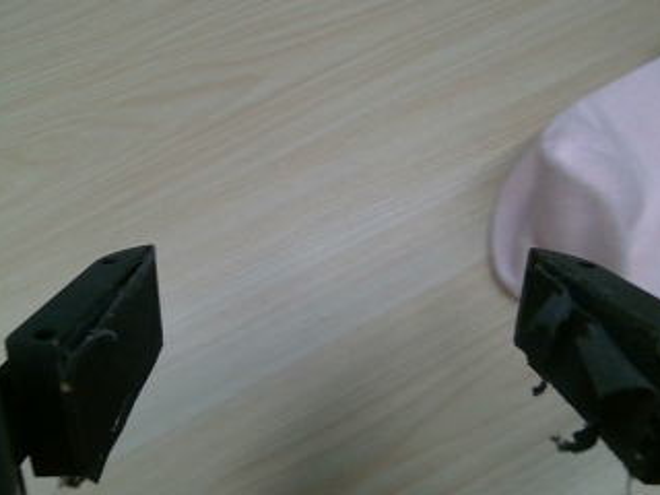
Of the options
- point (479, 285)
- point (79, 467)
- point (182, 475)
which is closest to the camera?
point (79, 467)

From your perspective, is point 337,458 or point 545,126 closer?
point 337,458

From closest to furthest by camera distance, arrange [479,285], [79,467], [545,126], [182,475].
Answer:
[79,467], [182,475], [479,285], [545,126]

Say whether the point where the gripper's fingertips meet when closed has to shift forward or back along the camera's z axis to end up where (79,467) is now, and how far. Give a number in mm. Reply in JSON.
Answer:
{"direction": "back", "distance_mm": 50}

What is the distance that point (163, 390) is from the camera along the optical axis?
0.142 metres

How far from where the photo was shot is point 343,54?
224mm

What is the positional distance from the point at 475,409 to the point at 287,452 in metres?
0.059

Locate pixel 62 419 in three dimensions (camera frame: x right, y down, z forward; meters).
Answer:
(-0.038, 0.025, 0.061)

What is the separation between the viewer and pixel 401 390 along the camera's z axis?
143 millimetres

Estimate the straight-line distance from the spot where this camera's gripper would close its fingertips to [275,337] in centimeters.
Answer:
4.9

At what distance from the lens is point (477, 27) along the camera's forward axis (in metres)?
0.233

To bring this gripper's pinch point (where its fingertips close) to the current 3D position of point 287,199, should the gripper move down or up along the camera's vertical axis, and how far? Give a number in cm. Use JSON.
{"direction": "up", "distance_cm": 2.7}

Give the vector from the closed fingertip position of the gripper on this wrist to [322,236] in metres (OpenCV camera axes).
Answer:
(-0.005, -0.012, 0.057)

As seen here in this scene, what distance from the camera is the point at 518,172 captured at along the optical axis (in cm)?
18.6

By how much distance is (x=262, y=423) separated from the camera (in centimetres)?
13.8

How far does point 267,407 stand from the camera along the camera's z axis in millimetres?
140

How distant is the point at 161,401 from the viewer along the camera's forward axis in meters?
0.141

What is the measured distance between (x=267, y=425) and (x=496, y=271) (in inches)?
3.75

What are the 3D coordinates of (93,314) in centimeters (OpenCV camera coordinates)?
(-3.8, 1.1, 6.9)

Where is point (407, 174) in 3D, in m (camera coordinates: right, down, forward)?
(0.031, -0.030, 0.186)

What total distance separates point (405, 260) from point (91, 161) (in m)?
0.141

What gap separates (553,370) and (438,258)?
8.1cm

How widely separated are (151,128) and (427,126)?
0.125 metres

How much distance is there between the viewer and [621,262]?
155 mm

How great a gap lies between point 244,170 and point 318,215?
39mm

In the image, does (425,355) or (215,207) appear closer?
(425,355)

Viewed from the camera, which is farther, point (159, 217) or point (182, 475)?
point (159, 217)
